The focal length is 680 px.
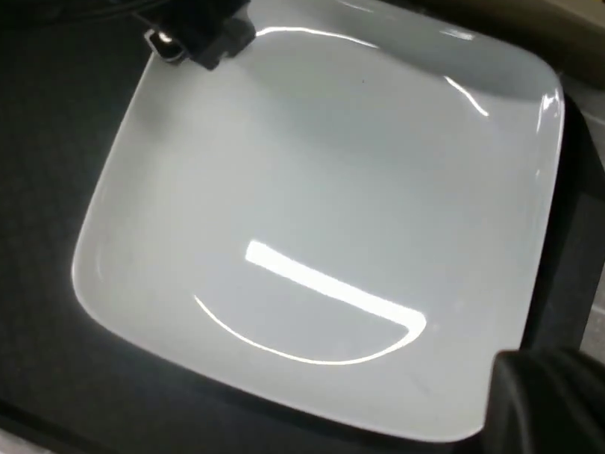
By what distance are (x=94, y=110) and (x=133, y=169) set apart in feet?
0.145

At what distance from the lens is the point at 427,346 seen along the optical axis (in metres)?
0.377

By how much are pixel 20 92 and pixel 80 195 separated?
2.79 inches

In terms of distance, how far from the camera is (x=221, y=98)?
399 mm

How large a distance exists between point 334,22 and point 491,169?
0.130 m

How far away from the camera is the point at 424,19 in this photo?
416 mm

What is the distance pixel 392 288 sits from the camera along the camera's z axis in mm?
383

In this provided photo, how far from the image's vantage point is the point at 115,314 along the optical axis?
35.9 centimetres

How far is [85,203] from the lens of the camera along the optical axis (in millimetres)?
375

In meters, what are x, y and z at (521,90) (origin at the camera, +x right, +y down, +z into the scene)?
(0.133, -0.083, 0.414)

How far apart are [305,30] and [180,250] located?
15.6 cm

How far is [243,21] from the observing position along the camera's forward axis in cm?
37.9

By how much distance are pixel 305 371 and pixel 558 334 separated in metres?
0.136

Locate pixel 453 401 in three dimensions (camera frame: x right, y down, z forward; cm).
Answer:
(8.2, 9.5, 37.0)

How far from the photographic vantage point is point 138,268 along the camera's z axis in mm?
368

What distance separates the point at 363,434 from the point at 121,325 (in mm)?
141

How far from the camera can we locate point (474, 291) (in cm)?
38.8

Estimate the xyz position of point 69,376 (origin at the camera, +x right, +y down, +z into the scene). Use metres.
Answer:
(-0.121, 0.078, 0.351)
